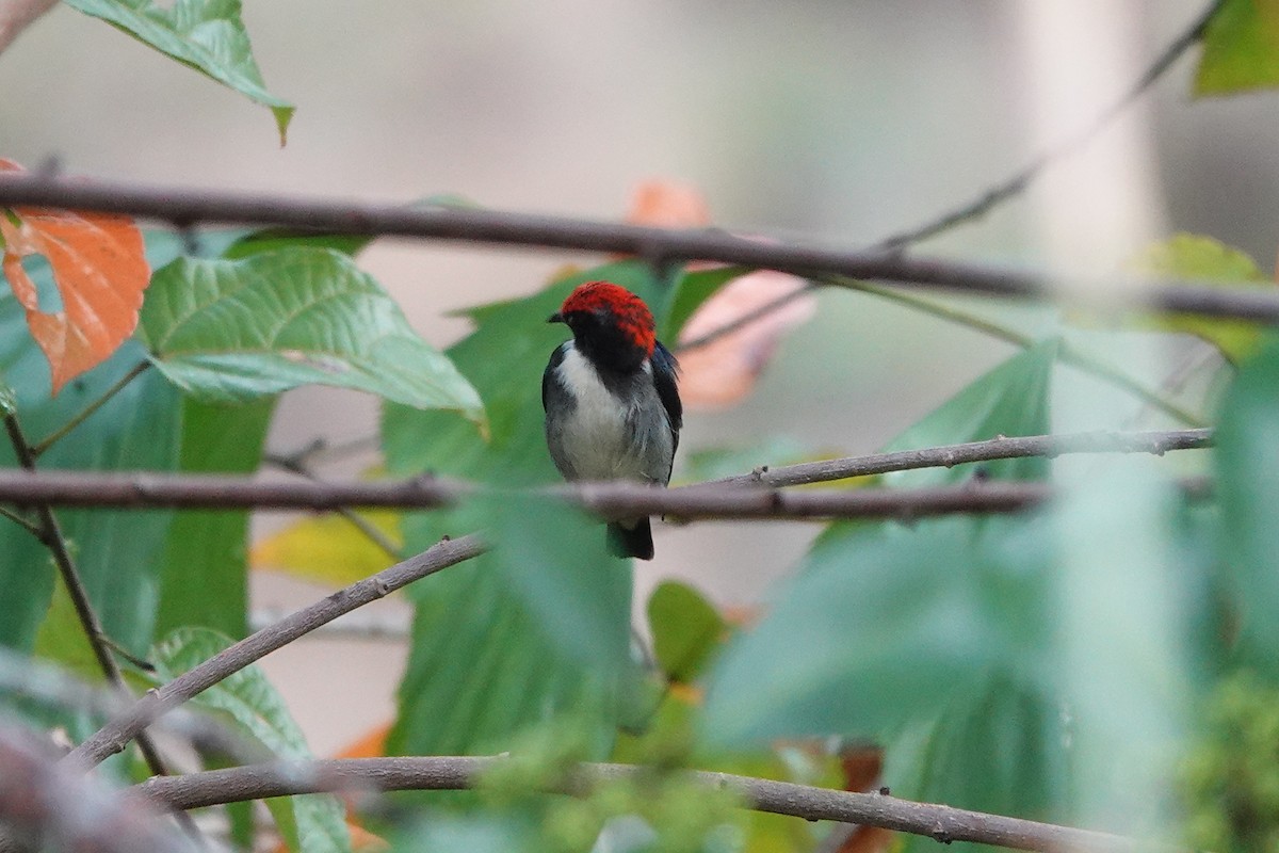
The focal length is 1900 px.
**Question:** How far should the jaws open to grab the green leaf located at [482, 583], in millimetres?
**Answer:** 67 millimetres

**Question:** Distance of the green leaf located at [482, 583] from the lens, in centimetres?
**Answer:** 57.1 centimetres

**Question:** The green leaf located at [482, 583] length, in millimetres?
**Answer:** 135 millimetres

